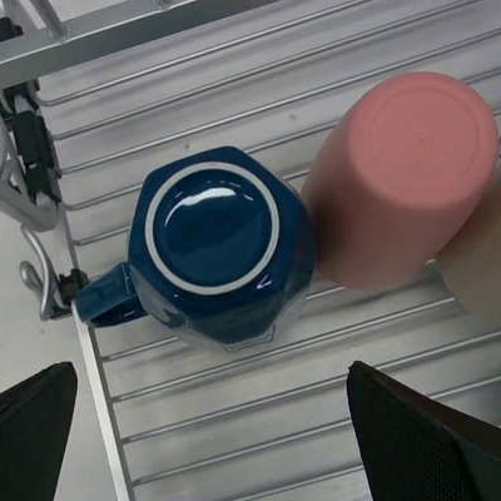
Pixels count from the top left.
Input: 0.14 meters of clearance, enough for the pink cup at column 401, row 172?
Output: yes
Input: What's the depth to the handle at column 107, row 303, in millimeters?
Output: Looks like 217 millimeters.
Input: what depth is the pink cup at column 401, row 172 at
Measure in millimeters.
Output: Around 170 millimeters.
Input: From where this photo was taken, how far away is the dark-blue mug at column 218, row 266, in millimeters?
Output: Estimated at 167 millimeters.
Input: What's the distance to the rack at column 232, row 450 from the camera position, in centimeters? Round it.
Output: I'd estimate 31 centimeters.
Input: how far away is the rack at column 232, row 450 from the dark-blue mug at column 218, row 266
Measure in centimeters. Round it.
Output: It comes to 18 centimeters.
